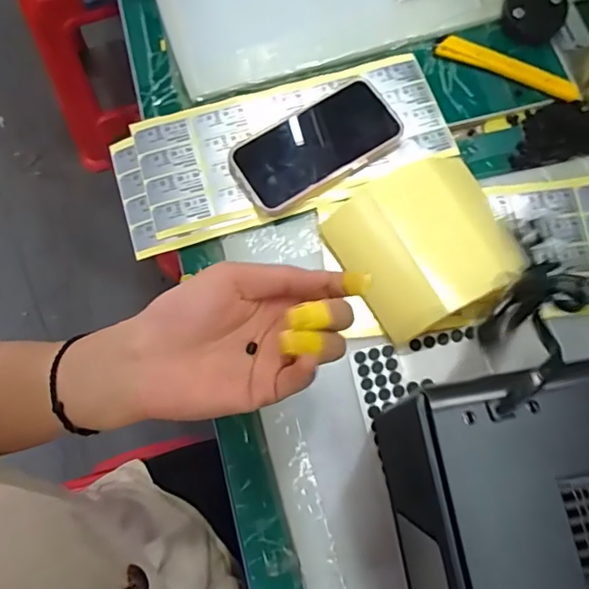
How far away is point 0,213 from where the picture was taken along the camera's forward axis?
1328mm

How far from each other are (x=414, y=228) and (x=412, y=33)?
213 millimetres

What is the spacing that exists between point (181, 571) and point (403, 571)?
19.1 cm

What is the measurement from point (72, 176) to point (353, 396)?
1.142 m

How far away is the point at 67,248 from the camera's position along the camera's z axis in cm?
130.0

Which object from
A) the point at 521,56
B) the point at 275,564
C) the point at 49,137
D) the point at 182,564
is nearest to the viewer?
the point at 275,564

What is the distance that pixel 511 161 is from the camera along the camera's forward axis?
0.481 metres

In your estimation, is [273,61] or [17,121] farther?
[17,121]

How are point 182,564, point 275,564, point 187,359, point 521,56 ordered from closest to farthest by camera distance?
point 187,359 < point 275,564 < point 182,564 < point 521,56

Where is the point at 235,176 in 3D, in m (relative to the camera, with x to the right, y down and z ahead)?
(-0.052, -0.104, 0.473)

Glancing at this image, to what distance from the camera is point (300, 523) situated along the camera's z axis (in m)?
0.399

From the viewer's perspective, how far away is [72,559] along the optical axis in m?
0.277

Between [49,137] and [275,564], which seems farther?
[49,137]

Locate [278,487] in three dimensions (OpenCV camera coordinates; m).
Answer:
(-0.012, 0.147, 0.408)

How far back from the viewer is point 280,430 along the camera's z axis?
414 millimetres

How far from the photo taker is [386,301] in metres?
0.436

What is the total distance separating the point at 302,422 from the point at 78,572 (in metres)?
0.193

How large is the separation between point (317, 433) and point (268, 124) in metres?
0.277

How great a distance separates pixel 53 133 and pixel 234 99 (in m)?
1.023

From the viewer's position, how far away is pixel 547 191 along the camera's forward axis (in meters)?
0.461

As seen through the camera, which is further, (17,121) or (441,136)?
(17,121)

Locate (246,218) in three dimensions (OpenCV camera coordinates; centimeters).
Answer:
(-4.2, -6.7, 46.7)

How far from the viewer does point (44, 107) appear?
1351mm
